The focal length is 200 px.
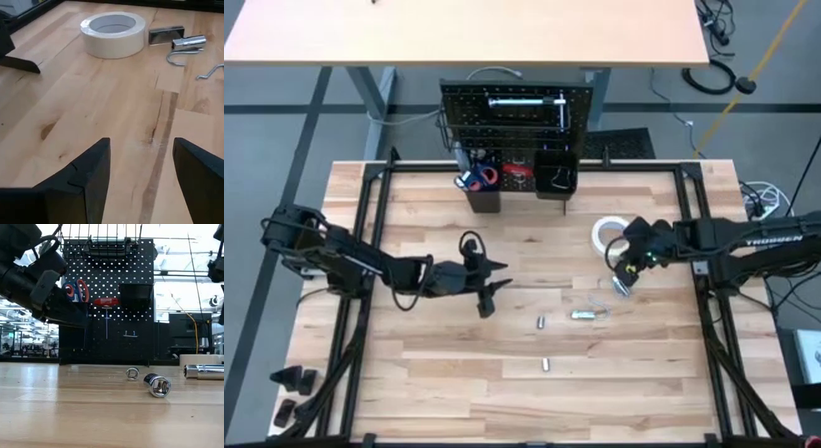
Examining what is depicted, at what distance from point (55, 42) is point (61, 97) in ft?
0.56

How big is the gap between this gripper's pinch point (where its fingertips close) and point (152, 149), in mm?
106

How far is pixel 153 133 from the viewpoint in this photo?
0.22 m

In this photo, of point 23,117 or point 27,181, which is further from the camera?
point 23,117

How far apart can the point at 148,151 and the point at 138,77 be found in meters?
0.13

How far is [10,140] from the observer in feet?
0.77

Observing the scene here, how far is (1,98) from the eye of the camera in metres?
0.29

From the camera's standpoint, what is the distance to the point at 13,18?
444 millimetres

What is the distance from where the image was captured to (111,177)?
0.626 feet

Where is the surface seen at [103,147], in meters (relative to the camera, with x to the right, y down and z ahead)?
(-0.004, 0.016, 0.090)

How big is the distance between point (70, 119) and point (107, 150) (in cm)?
16.8

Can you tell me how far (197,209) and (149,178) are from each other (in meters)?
0.11

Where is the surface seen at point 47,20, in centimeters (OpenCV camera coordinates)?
(-15.0, -21.2, 48.1)

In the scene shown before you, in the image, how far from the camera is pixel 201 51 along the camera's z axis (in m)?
0.34

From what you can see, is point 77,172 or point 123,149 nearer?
point 77,172

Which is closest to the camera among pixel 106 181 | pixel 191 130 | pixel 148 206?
pixel 106 181

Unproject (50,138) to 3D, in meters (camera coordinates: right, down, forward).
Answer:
(-0.069, 0.030, 0.231)

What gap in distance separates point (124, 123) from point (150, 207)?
9.9 cm

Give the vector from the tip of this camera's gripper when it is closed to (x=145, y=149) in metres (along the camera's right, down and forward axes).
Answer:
(0.018, 0.019, 0.102)

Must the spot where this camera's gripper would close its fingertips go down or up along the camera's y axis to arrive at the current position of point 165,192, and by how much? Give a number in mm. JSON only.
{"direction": "down", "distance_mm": 52}

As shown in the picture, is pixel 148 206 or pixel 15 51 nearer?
pixel 148 206

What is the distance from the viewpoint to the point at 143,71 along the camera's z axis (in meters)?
0.31

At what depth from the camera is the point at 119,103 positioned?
0.26m

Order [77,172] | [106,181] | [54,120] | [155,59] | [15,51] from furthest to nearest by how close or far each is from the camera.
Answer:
[15,51] > [155,59] > [54,120] > [106,181] > [77,172]

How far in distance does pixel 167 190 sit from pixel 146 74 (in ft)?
0.59

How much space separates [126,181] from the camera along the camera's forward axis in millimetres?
187

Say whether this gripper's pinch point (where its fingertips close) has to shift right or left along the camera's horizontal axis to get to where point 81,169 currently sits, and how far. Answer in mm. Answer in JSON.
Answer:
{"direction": "left", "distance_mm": 28}
